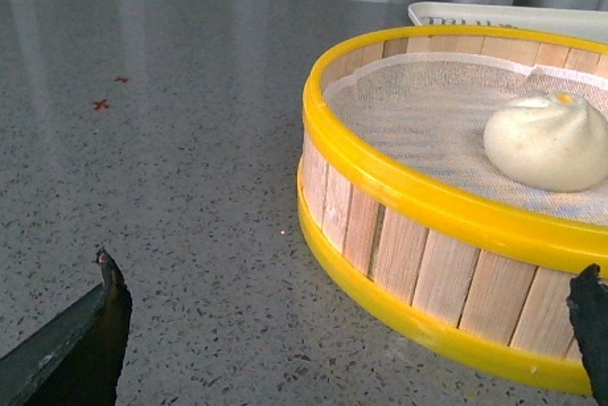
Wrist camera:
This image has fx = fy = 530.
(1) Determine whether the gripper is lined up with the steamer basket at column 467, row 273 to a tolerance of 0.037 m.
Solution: No.
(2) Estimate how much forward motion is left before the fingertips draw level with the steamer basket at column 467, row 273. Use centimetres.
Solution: 6.0 cm.
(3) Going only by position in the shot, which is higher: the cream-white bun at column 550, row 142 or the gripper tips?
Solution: The cream-white bun at column 550, row 142.
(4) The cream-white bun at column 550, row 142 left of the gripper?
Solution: No.
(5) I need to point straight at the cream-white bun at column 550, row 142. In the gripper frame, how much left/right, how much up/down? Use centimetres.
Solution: 10.6 cm to the right, 3.4 cm down.
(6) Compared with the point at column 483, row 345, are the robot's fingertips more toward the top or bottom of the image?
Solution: Top.
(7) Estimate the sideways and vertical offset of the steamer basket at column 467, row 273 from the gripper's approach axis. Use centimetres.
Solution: 4.8 cm to the right, 4.5 cm down.
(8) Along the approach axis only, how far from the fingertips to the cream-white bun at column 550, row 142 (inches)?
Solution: 5.4 in.
